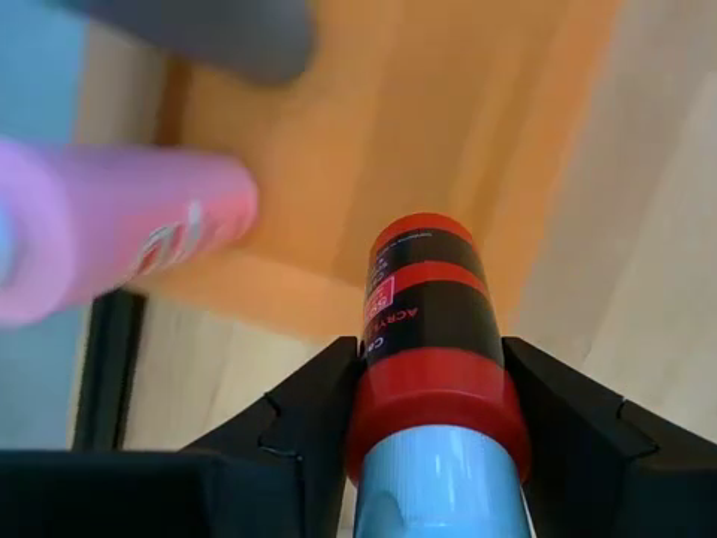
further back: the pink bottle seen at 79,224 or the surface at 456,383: pink bottle seen at 79,224
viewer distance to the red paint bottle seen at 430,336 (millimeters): 86
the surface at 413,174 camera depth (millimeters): 240
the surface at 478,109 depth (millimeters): 229
